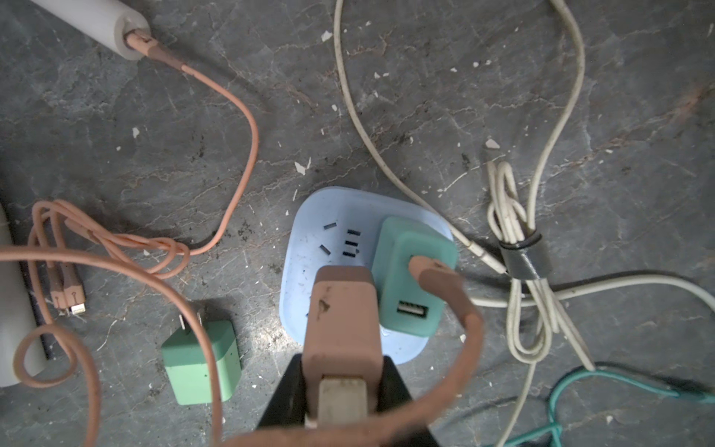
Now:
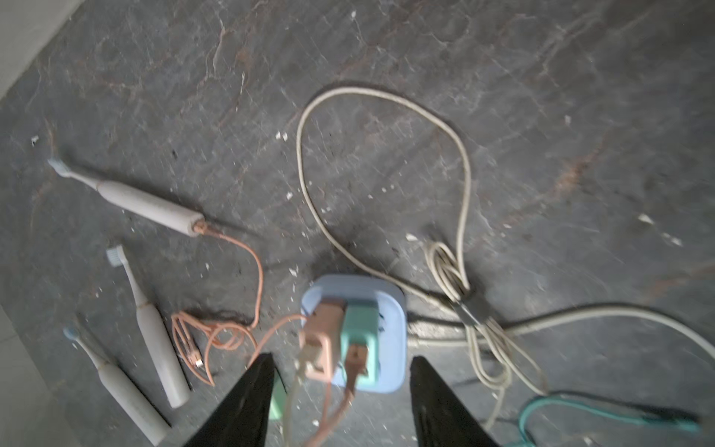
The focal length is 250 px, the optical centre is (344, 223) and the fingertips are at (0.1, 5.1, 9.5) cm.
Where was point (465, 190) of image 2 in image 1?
[573, 90]
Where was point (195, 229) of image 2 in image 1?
[130, 42]
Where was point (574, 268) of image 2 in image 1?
[659, 216]
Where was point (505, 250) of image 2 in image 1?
[598, 181]
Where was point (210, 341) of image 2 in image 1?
[115, 262]
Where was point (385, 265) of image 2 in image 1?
[445, 179]
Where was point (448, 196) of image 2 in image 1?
[554, 95]
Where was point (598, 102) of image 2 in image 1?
out of view
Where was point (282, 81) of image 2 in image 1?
out of view
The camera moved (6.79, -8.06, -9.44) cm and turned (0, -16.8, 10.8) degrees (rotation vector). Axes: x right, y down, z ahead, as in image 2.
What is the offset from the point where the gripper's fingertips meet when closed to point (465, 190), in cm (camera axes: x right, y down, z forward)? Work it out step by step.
In image 1: (573, 90)
Lens distortion: small
Without the rotation = (573, 90) rotated by (0, 16.8, -10.8) degrees = (714, -31)
Parallax in x = 714 − 465 = 249 px
Pixels from centre = 714 − 344 = 370 px
Depth = (focal length × move right − pixels from centre × move ahead) ÷ parallax = (250 × 6.79 − 370 × (-9.44)) ÷ 249 = (1697.5 − (-3492.8)) ÷ 249 = 5190.3 ÷ 249 = 20.8 cm
Right of the camera = (x − centre x) × depth ÷ focal length = (465 − 344) × 20.8 ÷ 250 = 10.1 cm
Down from the camera = (y − centre y) × depth ÷ focal length = (190 − 223) × 20.8 ÷ 250 = -2.7 cm
Offset = (right, down, depth) − fingertips = (10.1, -2.7, 20.8) − (0.1, 5.1, 9.5) = (10.0, -7.8, 11.3) cm
Would the fingertips close on that exact spot? no
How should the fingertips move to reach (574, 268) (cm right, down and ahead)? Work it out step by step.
In image 1: (659, 216)
Lens distortion: small
Without the rotation = (659, 216) rotated by (0, 16.8, -10.8) degrees = (959, 102)
Parallax in x = 959 − 574 = 385 px
Pixels from centre = 959 − 344 = 615 px
Depth = (focal length × move right − pixels from centre × move ahead) ÷ parallax = (250 × 6.79 − 615 × (-9.44)) ÷ 385 = (1697.5 − (-5805.6)) ÷ 385 = 7503.1 ÷ 385 = 19.5 cm
Right of the camera ≈ 18.0 cm
Down from the camera ≈ 3.2 cm
Offset = (right, down, depth) − fingertips = (18.0, 3.2, 19.5) − (0.1, 5.1, 9.5) = (17.9, -1.9, 10.0) cm
Would the fingertips close on that exact spot? no
